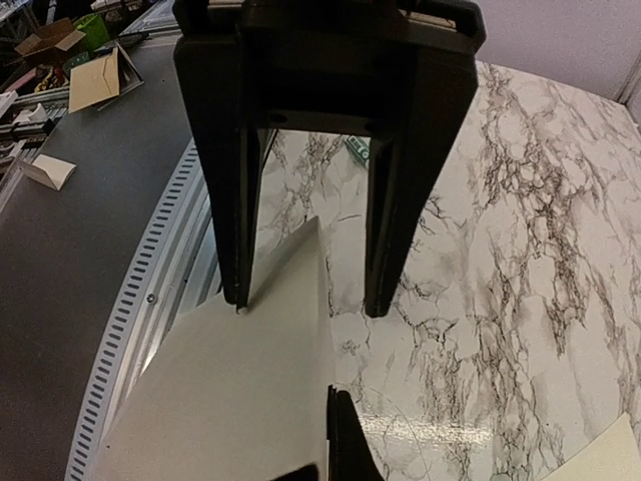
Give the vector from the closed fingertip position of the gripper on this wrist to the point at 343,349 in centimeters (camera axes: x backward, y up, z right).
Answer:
(-23.3, -5.6, 2.9)

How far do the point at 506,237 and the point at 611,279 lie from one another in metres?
0.171

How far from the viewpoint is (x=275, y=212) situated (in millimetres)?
409

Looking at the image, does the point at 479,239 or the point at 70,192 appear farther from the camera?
the point at 70,192

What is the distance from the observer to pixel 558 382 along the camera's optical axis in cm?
28.4

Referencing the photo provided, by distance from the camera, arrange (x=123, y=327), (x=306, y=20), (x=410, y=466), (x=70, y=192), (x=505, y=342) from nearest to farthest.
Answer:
(x=306, y=20)
(x=410, y=466)
(x=505, y=342)
(x=123, y=327)
(x=70, y=192)

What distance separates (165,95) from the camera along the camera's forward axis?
0.556 metres

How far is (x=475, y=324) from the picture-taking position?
32.7cm

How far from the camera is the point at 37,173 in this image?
454 millimetres

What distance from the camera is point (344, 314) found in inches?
13.54

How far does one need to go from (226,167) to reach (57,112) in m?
0.777

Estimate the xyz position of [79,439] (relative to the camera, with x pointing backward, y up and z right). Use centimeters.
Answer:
(-28.1, -22.5, -26.1)

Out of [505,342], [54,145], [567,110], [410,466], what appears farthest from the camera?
[54,145]

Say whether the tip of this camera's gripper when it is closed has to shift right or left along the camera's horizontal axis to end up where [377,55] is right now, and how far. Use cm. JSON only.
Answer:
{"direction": "right", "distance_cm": 1.7}

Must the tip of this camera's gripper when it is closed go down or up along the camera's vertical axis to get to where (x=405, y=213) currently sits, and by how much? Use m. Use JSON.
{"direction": "up", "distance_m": 0.059}

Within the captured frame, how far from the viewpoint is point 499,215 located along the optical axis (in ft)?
1.276

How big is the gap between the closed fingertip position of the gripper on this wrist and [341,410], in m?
0.015

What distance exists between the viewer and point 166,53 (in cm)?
64.2

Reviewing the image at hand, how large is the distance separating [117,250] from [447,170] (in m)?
0.444

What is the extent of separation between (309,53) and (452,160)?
0.399 metres

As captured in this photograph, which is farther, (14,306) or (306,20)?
(14,306)

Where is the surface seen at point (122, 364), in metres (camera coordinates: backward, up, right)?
(-0.327, -0.139, -0.210)

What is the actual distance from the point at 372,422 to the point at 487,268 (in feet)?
0.687

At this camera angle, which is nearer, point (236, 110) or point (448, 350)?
point (236, 110)

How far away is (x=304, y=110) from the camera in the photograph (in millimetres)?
127

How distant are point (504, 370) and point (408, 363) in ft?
0.345

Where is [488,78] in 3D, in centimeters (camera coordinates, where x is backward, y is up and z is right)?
(-53.4, 29.4, 32.4)
